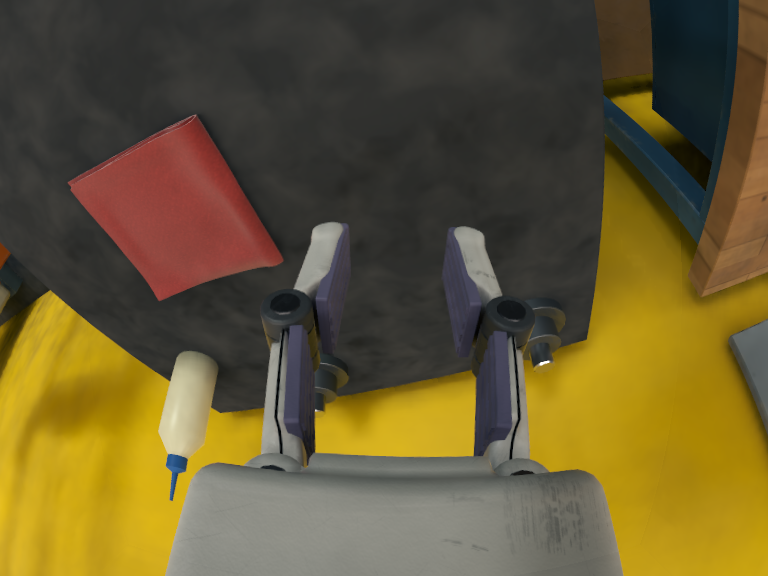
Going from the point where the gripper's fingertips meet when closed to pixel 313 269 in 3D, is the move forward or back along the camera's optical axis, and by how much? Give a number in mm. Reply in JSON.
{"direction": "back", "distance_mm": 20}

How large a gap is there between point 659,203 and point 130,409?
1.23 meters

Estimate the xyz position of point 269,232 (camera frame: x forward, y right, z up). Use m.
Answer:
(0.303, -0.095, 0.046)

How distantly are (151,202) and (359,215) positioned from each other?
17.4cm

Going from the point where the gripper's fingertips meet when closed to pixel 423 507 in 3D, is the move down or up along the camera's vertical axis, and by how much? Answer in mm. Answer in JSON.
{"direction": "down", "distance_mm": 37}

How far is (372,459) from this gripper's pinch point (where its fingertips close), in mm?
84

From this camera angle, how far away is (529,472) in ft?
0.21

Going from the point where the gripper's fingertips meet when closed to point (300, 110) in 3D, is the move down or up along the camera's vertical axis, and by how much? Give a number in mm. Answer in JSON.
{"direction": "up", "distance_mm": 110}

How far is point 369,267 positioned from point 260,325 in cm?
15.0

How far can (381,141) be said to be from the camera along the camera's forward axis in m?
0.25

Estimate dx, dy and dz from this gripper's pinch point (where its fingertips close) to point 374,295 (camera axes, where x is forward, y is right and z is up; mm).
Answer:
(233, -14, -13)

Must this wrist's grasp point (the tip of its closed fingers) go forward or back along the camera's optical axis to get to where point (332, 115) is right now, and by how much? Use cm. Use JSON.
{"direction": "forward", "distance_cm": 9.3}

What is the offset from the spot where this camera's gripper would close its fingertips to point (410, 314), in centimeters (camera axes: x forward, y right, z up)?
(25.9, 2.3, -3.3)

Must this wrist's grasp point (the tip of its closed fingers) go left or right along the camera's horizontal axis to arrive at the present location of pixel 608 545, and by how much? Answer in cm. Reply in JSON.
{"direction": "right", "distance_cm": 2.9}

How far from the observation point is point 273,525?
4.6cm

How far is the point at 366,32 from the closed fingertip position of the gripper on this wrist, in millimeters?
154

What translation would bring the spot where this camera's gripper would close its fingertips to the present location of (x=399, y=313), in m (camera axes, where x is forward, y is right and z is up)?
(0.257, 0.011, -0.032)

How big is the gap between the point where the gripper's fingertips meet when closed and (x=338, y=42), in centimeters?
15.4

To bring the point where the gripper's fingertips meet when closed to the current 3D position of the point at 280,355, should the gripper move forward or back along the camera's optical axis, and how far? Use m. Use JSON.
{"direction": "back", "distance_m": 0.046}

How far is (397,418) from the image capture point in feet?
1.72
